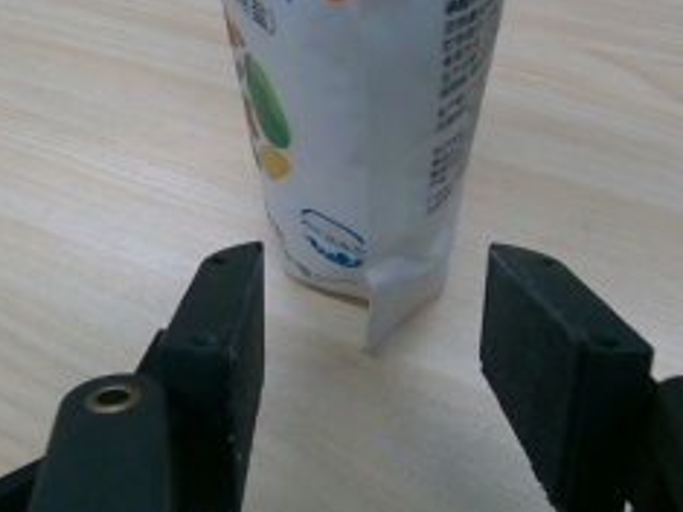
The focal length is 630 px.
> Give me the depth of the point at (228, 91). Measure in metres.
approx. 0.229 m
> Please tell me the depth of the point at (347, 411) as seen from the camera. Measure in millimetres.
approx. 160 mm
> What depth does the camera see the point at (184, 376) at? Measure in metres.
approx. 0.072 m
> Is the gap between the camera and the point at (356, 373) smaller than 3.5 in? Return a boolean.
false
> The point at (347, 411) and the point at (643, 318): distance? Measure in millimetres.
approx. 86 mm
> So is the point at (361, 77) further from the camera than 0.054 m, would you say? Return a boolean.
true
